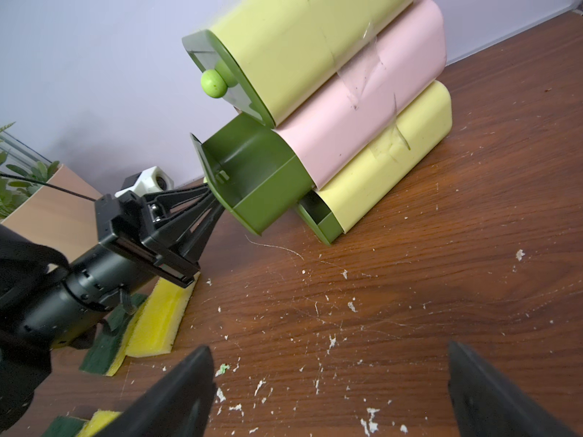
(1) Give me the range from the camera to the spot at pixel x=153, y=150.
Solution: About 65.0 centimetres.
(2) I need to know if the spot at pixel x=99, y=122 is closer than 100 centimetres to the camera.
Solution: Yes.
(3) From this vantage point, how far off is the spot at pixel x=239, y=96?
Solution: About 21.8 centimetres.
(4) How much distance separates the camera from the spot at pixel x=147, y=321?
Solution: About 39.7 centimetres.
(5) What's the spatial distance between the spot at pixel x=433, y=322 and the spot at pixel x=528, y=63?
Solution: About 41.1 centimetres.
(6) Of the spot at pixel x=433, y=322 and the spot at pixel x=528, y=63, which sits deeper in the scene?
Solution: The spot at pixel x=528, y=63.
